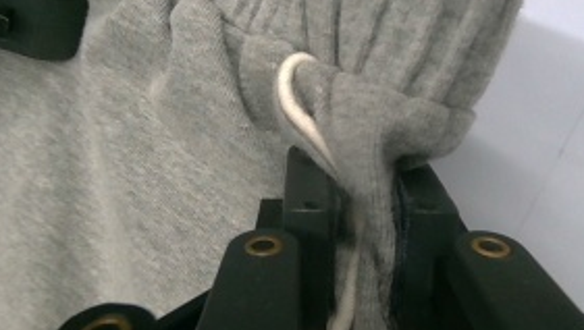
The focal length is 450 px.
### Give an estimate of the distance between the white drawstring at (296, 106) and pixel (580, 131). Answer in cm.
12.0

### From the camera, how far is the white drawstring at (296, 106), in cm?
9.2

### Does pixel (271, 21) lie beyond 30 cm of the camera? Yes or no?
no

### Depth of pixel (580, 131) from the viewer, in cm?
15.5

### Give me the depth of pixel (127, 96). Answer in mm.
140

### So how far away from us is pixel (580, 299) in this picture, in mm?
137

